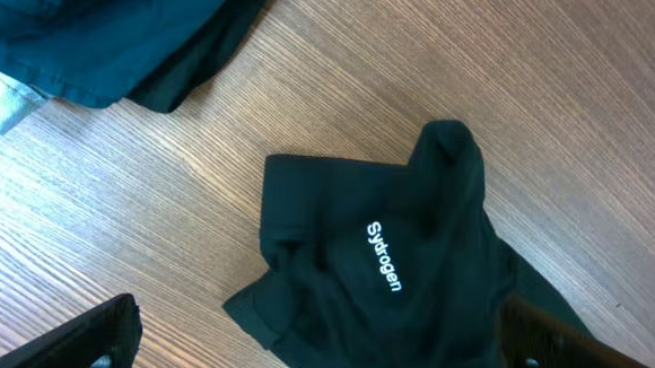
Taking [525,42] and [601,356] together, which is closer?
[601,356]

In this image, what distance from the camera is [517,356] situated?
0.086m

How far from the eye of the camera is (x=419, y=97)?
0.291 metres

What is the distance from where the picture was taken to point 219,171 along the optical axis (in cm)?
28.5

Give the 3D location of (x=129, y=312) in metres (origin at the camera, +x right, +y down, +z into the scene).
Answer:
(-0.049, 0.032, 0.090)

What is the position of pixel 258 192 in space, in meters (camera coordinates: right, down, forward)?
(-0.056, 0.007, 0.293)

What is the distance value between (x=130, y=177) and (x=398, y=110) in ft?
0.705

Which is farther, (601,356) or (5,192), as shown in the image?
(5,192)

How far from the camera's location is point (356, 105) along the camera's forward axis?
286 millimetres

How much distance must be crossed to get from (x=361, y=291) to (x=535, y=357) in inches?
8.70

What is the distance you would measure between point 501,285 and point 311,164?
198 mm

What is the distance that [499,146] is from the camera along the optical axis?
0.309m

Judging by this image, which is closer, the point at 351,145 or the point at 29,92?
the point at 29,92

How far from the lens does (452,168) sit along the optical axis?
294mm

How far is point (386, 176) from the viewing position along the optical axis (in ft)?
0.961

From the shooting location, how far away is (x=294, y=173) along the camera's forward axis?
0.933 ft

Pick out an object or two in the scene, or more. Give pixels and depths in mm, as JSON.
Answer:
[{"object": "shirt", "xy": [376, 261], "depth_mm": 291}]

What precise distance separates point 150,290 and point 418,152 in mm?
249
